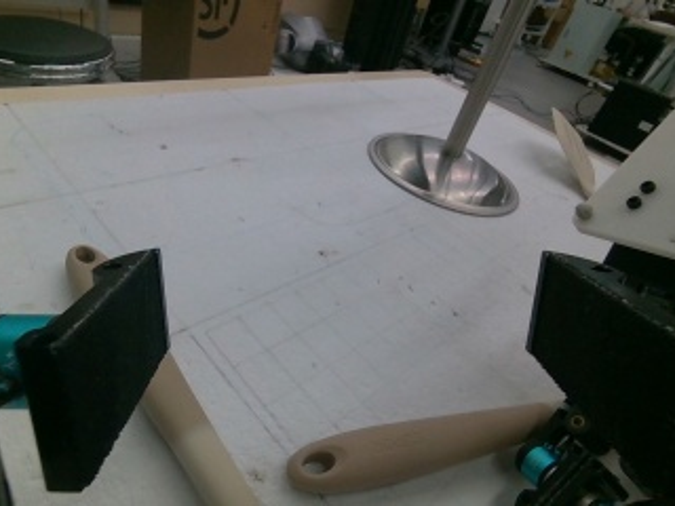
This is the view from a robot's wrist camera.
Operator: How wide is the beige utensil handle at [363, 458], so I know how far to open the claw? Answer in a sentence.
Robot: In reality, the beige utensil handle at [363, 458] is 2.0 centimeters wide.
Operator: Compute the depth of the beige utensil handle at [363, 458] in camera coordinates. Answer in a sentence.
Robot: In this image, the depth of the beige utensil handle at [363, 458] is roughly 17.4 centimeters.
